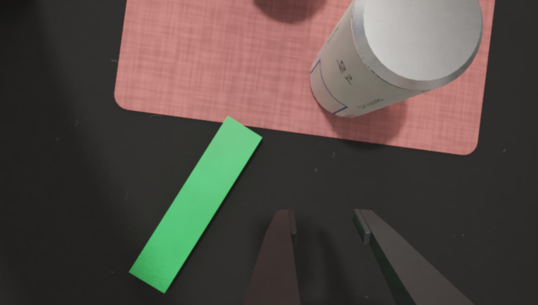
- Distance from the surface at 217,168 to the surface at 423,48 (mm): 166 millimeters
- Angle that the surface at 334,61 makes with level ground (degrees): 90°
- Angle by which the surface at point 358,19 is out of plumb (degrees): 45°
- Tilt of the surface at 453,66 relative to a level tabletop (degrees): 0°
